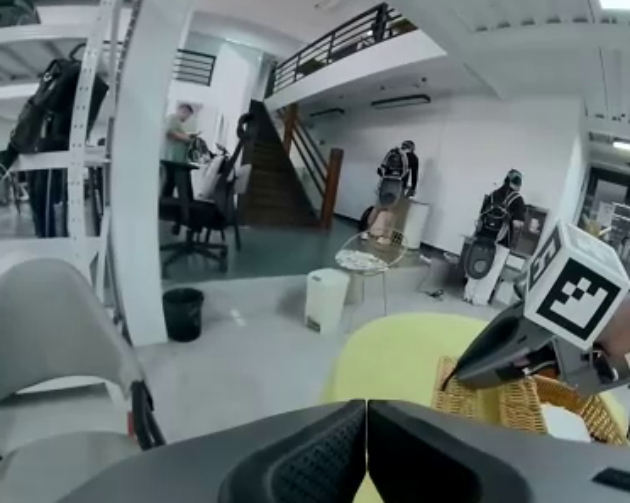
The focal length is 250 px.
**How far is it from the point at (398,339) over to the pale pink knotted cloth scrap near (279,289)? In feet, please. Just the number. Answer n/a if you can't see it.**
n/a

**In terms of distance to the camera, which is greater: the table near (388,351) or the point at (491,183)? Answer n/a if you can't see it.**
point at (491,183)

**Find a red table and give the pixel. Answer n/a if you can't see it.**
n/a

